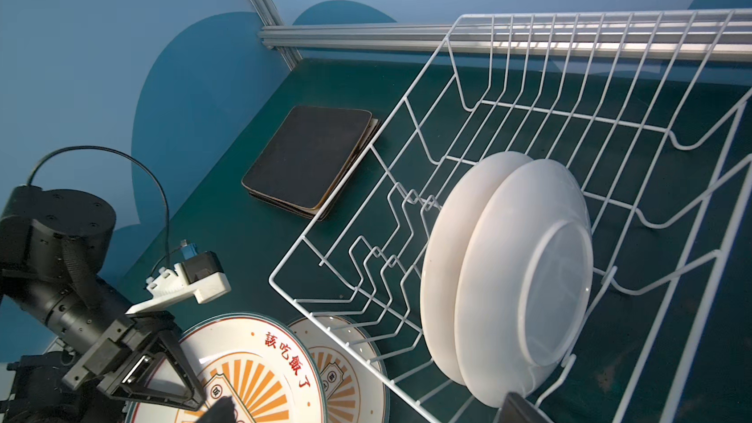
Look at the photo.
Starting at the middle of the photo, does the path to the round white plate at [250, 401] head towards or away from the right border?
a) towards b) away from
b
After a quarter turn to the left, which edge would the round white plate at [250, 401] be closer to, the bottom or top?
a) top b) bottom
b
